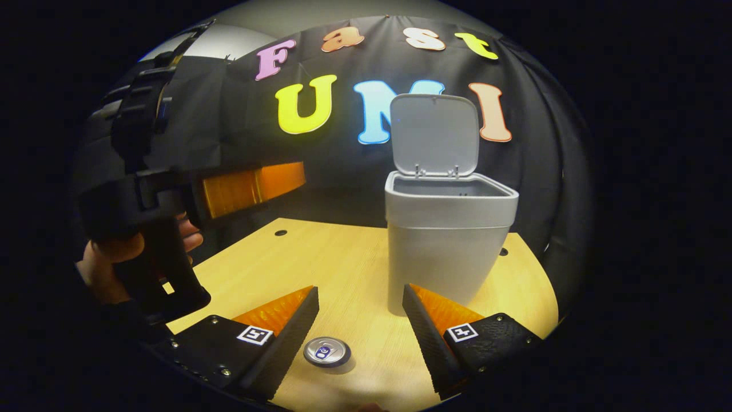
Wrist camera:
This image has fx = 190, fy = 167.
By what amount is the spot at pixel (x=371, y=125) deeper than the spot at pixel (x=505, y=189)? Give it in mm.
approx. 379 mm
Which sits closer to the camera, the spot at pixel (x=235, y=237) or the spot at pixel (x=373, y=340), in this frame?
the spot at pixel (x=373, y=340)
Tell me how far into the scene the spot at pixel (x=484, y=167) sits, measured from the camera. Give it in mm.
approx. 567 mm
